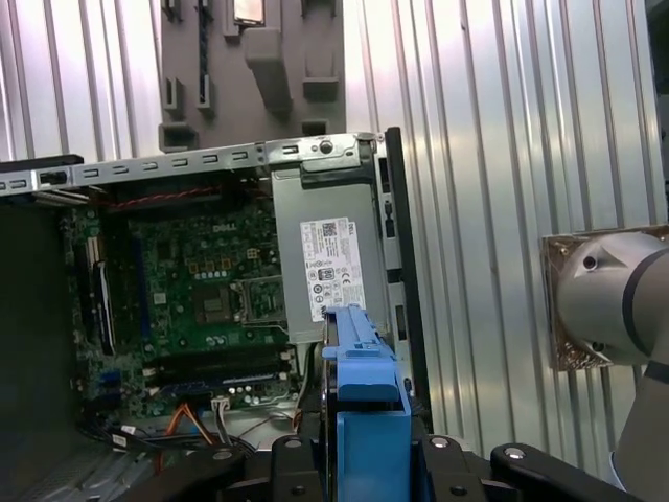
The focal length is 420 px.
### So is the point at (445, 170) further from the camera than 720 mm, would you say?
no

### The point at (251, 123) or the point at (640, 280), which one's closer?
Closer: the point at (640, 280)

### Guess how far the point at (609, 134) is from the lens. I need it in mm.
Depth: 490 mm.

